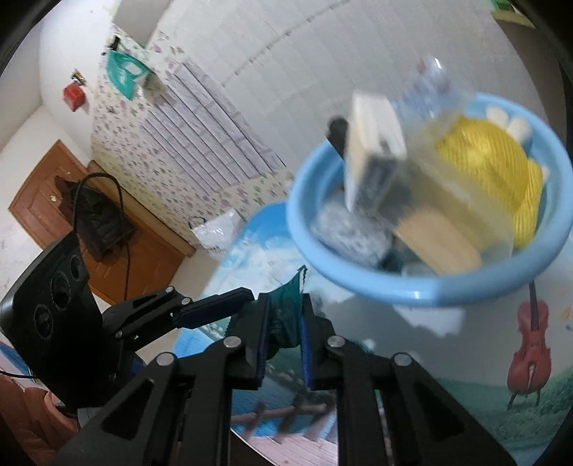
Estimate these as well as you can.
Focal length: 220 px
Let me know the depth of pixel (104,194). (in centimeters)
149.2 centimeters.

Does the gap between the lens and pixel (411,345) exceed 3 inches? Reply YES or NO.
YES.

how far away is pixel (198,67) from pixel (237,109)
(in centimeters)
23.0 centimeters.

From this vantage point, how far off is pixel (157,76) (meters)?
0.597 meters.

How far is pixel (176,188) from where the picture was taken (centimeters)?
129.3 centimeters.

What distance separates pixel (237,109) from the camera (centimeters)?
67.3 centimeters.

